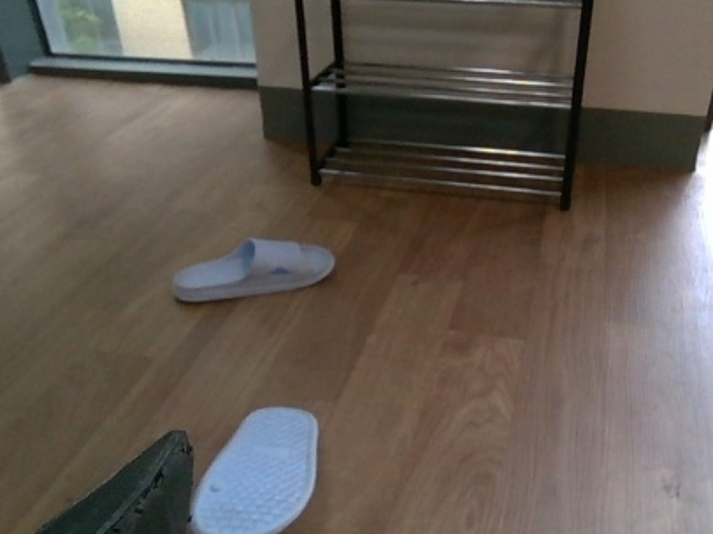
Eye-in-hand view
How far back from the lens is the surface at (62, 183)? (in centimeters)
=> approximately 145.1 centimeters
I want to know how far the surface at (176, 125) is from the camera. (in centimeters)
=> approximately 174.3 centimeters
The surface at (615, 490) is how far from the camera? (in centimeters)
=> approximately 71.2 centimeters
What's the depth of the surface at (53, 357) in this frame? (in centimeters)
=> approximately 96.5 centimeters
